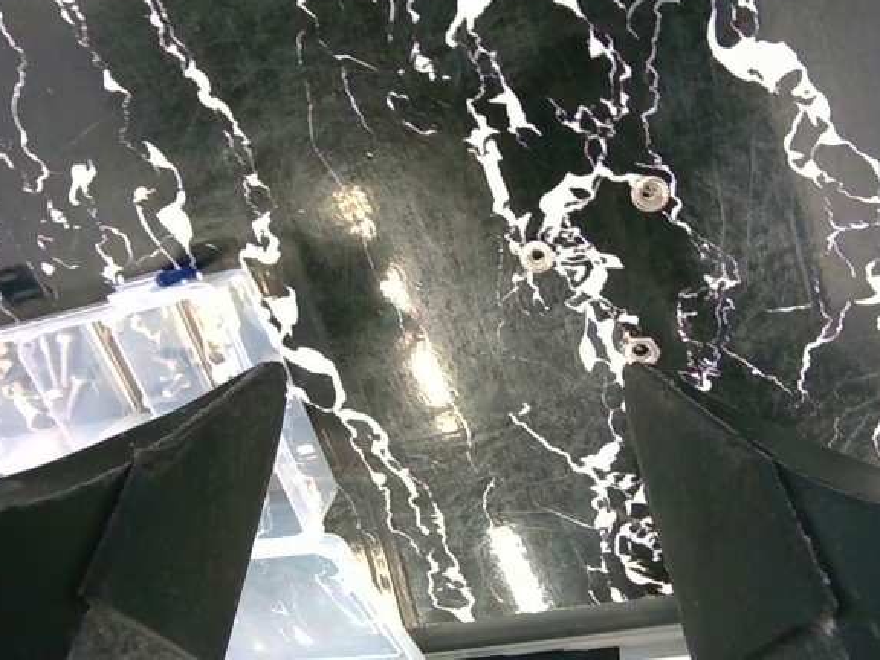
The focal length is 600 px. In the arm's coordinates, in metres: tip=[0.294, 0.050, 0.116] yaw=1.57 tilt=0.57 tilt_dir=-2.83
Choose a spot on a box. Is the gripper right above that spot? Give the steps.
Box: at (103, 370)
Going straight down, the gripper lands at: (505, 262)
Gap right in the image ≈ -0.209 m
Gap up in the image ≈ -0.067 m
Image right, in the arm's axes = (cos(yaw), sin(yaw)) = (cos(1.57), sin(1.57)) = (0.001, 1.000)
Image up, in the arm's axes = (-sin(yaw), cos(yaw)) = (-1.000, 0.001)
Move = gap right × image right + gap up × image up = -0.209 × (0.001, 1.000) + (-0.067) × (-1.000, 0.001) = (0.067, -0.209) m
New position = tip + move = (0.294, 0.050) + (0.067, -0.209) = (0.361, -0.159) m
Length of the move = √(0.067² + (-0.209)²) = 0.219 m
Lined up (within 0.02 m)? 0.219 ≥ 0.02, so no
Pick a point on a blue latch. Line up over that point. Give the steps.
Blue latch: at (179, 275)
Going straight down, the gripper lands at: (505, 262)
Gap right in the image ≈ -0.142 m
Gap up in the image ≈ -0.008 m
Image right, in the arm's axes = (cos(yaw), sin(yaw)) = (cos(1.57), sin(1.57)) = (0.001, 1.000)
Image up, in the arm's axes = (-sin(yaw), cos(yaw)) = (-1.000, 0.001)
Move = gap right × image right + gap up × image up = -0.142 × (0.001, 1.000) + (-0.008) × (-1.000, 0.001) = (0.008, -0.142) m
New position = tip + move = (0.294, 0.050) + (0.008, -0.142) = (0.302, -0.092) m
Length of the move = √(0.008² + (-0.142)²) = 0.142 m
Lined up before the move (within 0.02 m)? 0.142 ≥ 0.02, so no
